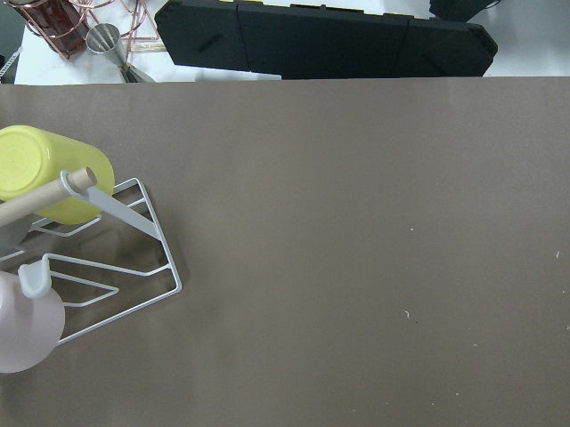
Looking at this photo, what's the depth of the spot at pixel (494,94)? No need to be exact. 46 cm
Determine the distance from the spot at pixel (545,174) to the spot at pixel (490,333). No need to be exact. 18 cm
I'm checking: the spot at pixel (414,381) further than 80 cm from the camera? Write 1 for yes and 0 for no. 0
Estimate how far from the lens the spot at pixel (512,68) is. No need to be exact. 58 cm
